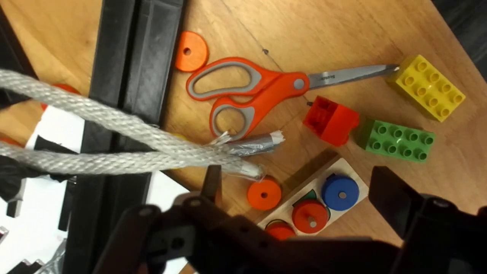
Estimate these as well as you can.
<question>I want to know how far the wooden holder at (x=344, y=166) is from the red block at (x=331, y=121). (in cm) Digits only.</question>
<answer>8.2</answer>
<question>I want to know how far the green block at (x=399, y=140) is from the small orange token at (x=264, y=202). (in cm) Digits only.</question>
<answer>14.7</answer>
<question>I want to know how far the blue disc at (x=339, y=186) is from the yellow block at (x=428, y=87). (in cm) Digits only.</question>
<answer>12.2</answer>
<question>Check the length of the yellow block at (x=428, y=87). (in cm) Digits only.</question>
<answer>6.4</answer>
